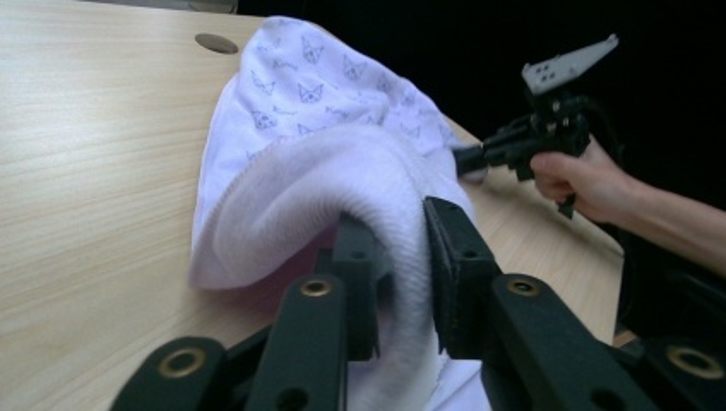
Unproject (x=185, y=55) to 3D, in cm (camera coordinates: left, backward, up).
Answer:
(18.9, -39.4, 16.0)

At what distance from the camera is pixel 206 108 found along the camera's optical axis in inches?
13.33

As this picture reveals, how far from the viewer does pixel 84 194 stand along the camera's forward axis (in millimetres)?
225

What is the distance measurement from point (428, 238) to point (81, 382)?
0.166 meters

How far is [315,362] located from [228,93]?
1.149 ft

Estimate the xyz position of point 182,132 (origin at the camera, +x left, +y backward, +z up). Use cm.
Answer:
(14.8, -30.2, 6.0)

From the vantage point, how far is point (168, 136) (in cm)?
29.2

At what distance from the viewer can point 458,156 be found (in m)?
0.418

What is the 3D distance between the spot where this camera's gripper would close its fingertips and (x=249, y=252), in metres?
0.060

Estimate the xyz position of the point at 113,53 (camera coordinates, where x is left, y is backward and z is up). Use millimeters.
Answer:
(233, -344, 142)

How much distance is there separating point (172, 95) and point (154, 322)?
22.6 centimetres

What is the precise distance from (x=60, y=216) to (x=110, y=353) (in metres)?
0.091

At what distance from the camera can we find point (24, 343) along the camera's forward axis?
161 mm

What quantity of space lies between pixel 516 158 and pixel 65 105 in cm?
39.5

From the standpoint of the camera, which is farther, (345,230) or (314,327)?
(345,230)

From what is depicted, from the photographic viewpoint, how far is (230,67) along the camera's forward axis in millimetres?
412

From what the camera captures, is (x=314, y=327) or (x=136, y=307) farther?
(x=136, y=307)

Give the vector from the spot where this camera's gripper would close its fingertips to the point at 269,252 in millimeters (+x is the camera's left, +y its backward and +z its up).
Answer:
(44, -22, -10)

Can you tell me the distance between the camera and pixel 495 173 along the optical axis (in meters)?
0.483

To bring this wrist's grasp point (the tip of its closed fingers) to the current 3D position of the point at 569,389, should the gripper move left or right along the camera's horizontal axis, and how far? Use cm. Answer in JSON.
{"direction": "right", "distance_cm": 1.7}

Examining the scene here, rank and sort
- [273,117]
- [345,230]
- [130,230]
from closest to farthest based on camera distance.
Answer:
[345,230] < [130,230] < [273,117]

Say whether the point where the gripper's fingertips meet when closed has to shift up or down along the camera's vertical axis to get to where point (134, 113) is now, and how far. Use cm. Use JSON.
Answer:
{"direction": "up", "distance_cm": 8.1}

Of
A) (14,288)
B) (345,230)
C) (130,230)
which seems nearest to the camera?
(345,230)

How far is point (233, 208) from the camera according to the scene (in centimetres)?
14.5

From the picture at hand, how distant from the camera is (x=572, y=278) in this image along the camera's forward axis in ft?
1.226

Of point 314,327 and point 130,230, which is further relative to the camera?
point 130,230

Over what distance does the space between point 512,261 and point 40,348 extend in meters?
0.344
